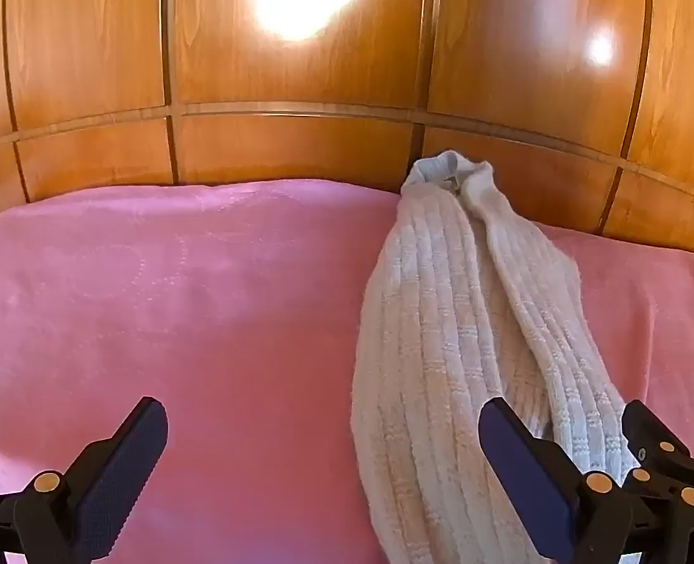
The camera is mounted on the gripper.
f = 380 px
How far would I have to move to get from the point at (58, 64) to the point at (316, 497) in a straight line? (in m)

About 0.743 m apart.

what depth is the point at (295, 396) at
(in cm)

Roughly 24.7 cm from the viewpoint.

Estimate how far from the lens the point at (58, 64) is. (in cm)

It's about 44.6 cm away.

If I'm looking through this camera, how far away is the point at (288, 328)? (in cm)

Around 29.8 cm.

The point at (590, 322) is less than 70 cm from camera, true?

yes

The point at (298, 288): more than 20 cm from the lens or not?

yes

